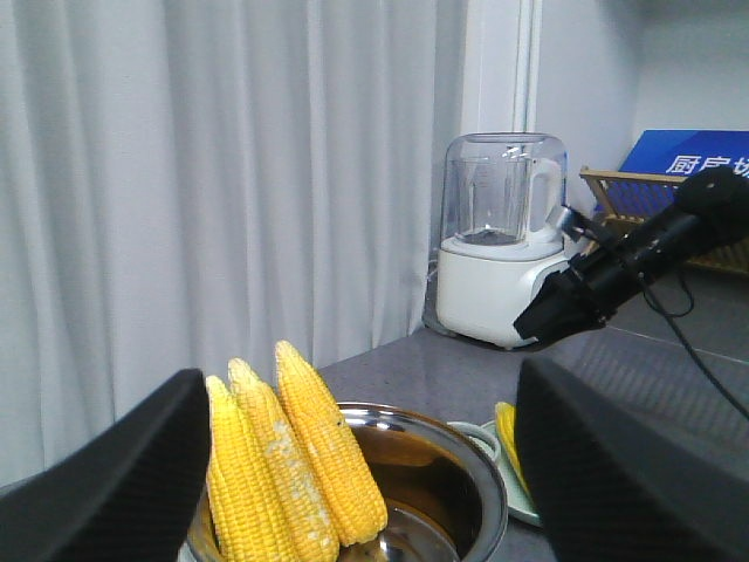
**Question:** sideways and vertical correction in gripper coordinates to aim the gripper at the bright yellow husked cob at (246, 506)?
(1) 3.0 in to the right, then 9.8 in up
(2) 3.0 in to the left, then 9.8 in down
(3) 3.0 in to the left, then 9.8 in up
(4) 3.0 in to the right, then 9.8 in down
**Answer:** 2

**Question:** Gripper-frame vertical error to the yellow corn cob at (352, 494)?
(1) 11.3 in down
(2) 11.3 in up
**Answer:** 1

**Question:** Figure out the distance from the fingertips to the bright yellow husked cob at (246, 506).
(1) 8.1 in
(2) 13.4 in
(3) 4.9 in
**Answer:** 2

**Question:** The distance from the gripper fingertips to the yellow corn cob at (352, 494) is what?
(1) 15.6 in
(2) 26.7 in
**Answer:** 1

